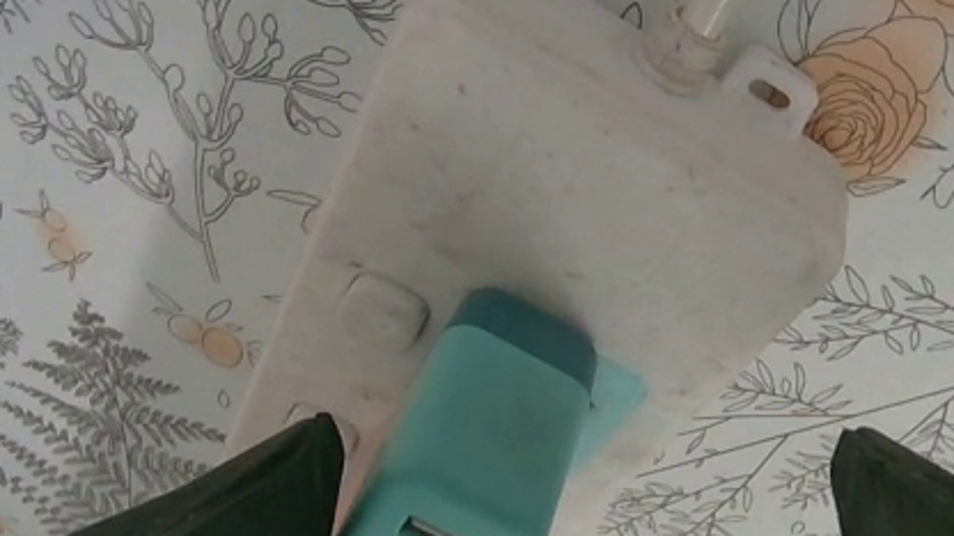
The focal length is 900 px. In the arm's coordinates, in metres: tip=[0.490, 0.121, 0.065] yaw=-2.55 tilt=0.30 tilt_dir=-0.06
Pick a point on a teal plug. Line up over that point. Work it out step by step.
Teal plug: at (450, 521)
Where the gripper would land: (585, 444)
Offset right in the picture ≈ -0.012 m
Offset up in the picture ≈ 0.008 m, after correcting for the viewing angle (in raw pixels, the point is below the landing spot)
Picture right, in the arm's axes = (cos(yaw), sin(yaw)) = (cos(-2.55), sin(-2.55)) = (-0.830, -0.558)
Picture up, in the arm's axes = (-sin(yaw), cos(yaw)) = (0.558, -0.830)
Move = offset right * picture right + offset up * picture up = -0.012 * (-0.830, -0.558) + 0.008 * (0.558, -0.830) = (0.014, 0.000) m
New position = tip + move = (0.490, 0.121) + (0.014, 0.000) = (0.504, 0.121) m
Distance to move = sqrt(0.014^2 + 0.000^2) = 0.014 m
Lined up already (within 0.02 m)? 0.014 < 0.02, so yes
